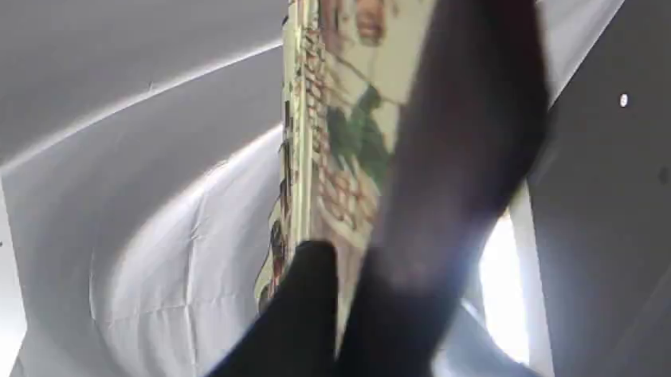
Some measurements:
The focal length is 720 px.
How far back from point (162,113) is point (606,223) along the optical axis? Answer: 2.80 meters
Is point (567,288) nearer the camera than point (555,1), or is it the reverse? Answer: point (555,1)
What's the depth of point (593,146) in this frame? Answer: 4.47 meters
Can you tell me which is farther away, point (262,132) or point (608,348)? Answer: point (608,348)
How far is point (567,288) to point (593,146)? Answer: 0.96 meters
